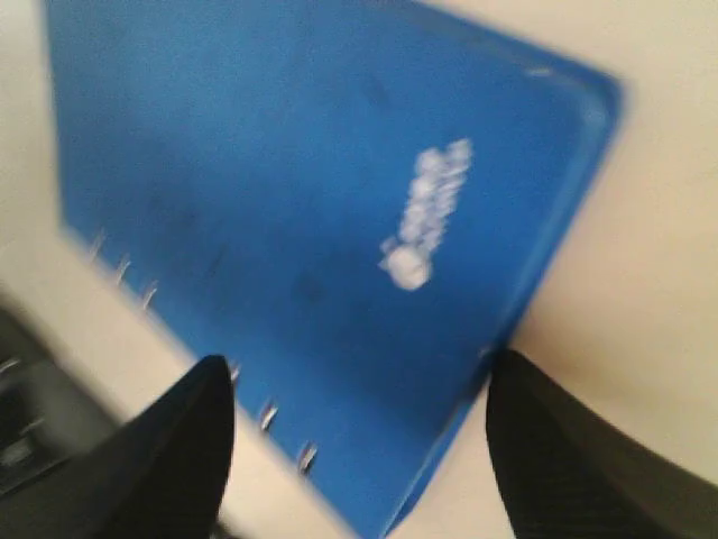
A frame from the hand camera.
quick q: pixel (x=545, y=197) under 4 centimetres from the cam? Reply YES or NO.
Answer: NO
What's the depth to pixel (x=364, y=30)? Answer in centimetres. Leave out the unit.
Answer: 11.5
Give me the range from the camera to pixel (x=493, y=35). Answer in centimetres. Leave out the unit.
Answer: 10.0
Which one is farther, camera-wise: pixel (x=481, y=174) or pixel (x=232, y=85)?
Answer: pixel (x=232, y=85)
